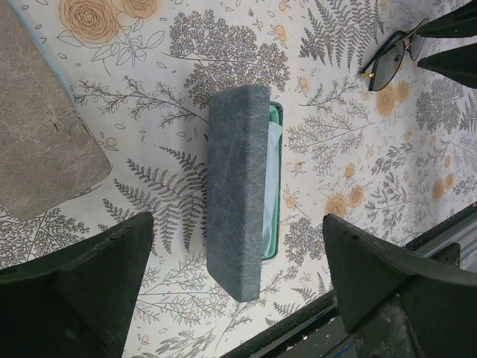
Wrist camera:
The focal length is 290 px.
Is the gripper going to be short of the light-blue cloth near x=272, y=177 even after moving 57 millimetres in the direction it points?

Yes.

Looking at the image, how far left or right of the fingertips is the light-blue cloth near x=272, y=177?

34 millimetres to the right.

